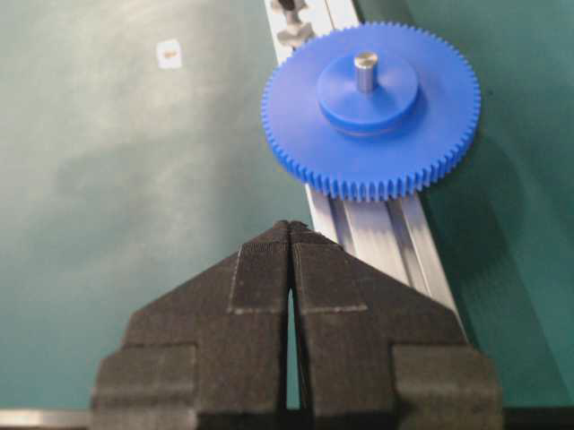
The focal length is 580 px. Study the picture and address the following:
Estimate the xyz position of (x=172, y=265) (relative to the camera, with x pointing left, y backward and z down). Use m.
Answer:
(0.066, -0.349, 0.025)

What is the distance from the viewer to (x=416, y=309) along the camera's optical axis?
95 millimetres

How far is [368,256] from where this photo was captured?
31.5 centimetres

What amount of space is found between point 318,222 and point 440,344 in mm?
249

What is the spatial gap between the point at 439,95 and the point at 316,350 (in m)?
0.245

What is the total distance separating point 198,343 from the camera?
8.2 centimetres

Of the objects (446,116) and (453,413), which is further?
(446,116)

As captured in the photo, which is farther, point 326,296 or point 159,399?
point 326,296

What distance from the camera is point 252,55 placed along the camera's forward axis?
0.430 metres

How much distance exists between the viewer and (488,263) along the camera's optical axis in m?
0.318

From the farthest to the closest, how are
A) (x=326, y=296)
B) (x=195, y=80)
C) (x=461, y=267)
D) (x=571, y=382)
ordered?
(x=195, y=80) > (x=461, y=267) > (x=571, y=382) > (x=326, y=296)

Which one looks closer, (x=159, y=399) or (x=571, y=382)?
(x=159, y=399)

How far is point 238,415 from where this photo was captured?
7.7cm

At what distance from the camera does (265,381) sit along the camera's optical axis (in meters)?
0.081

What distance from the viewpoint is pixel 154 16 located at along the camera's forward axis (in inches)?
18.55

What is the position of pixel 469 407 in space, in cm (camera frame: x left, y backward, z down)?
(-2.4, -7.6, 2.4)

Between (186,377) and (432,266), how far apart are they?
24.5cm

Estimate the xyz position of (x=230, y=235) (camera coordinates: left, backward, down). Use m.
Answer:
(0.032, -0.353, 0.007)

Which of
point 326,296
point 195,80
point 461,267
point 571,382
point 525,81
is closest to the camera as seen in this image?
point 326,296

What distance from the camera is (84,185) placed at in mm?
391

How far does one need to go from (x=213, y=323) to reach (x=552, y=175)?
30.5cm

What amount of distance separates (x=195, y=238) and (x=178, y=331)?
0.896 feet

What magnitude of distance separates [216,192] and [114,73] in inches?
5.77
